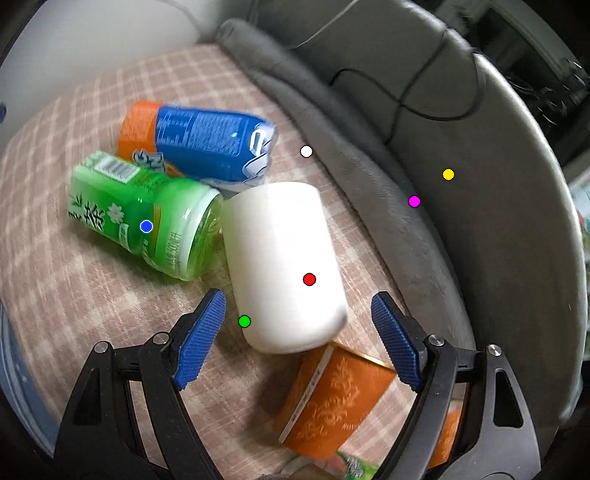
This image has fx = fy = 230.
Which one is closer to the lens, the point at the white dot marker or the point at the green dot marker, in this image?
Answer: the point at the green dot marker
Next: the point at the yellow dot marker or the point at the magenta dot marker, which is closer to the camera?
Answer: the point at the yellow dot marker
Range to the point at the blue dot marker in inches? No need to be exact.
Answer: approximately 4 inches
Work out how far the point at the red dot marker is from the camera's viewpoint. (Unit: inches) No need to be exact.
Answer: approximately 5 inches
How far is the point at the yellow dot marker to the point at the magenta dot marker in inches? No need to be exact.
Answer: approximately 2 inches
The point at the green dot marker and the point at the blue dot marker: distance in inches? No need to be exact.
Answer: approximately 3 inches
